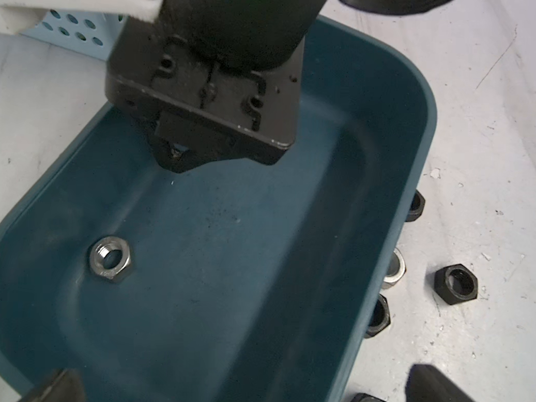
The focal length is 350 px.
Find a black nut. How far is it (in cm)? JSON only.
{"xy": [456, 283], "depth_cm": 21.7}
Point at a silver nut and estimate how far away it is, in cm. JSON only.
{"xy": [111, 244], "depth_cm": 21.2}
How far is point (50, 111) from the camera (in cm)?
26.1
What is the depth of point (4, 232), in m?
0.154
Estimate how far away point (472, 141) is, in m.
0.266
